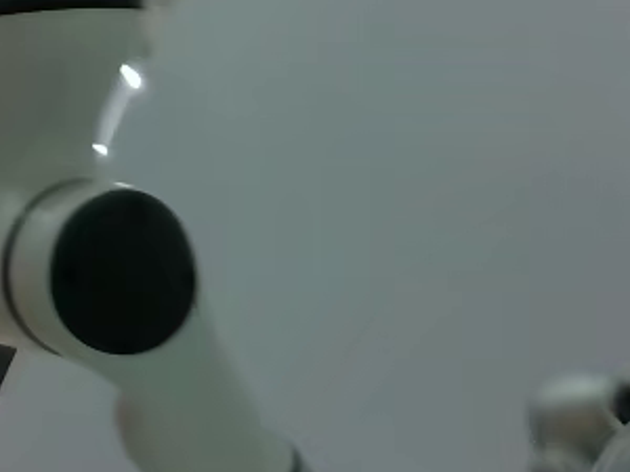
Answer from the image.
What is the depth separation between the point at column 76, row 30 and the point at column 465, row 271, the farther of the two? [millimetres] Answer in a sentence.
It's 313 mm farther away.

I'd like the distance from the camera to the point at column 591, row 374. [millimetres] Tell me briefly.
Somewhere near 756 mm.

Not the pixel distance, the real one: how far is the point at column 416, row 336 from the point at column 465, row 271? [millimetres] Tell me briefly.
Best guess: 50 mm.

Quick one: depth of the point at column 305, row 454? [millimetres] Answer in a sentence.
The depth is 766 mm.

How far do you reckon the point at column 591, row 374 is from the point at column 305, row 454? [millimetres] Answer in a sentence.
I get 176 mm.

